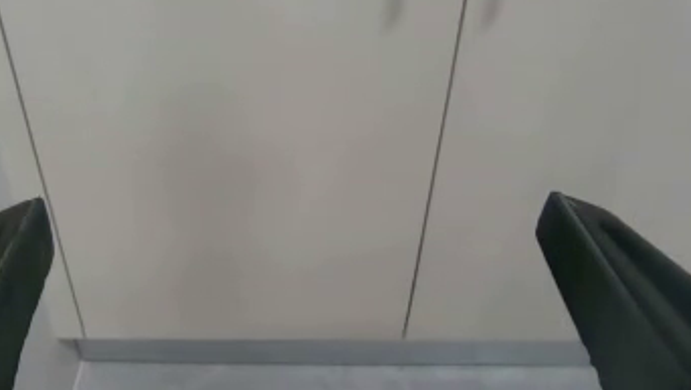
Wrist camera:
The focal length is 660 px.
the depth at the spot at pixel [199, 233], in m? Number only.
0.699
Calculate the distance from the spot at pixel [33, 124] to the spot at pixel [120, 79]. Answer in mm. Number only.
99
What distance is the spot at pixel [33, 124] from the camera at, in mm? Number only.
600
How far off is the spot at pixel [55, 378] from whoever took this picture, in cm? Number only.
76.0
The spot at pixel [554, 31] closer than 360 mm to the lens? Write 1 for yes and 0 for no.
0
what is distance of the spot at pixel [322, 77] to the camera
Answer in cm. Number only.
61.4
